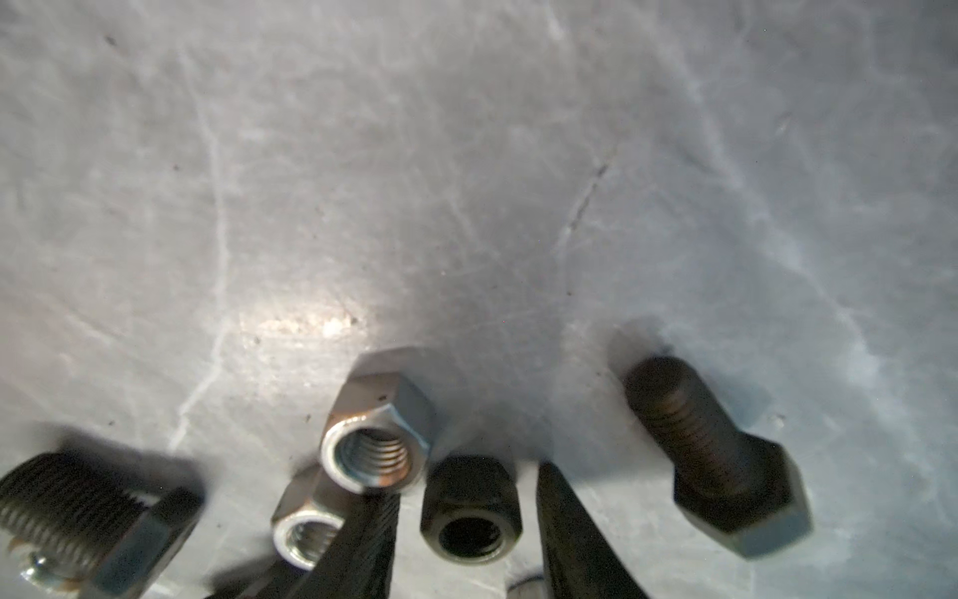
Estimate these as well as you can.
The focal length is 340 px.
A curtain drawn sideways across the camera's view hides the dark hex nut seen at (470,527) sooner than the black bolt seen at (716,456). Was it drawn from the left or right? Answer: Left
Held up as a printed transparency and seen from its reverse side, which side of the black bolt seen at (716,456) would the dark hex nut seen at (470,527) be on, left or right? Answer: Right
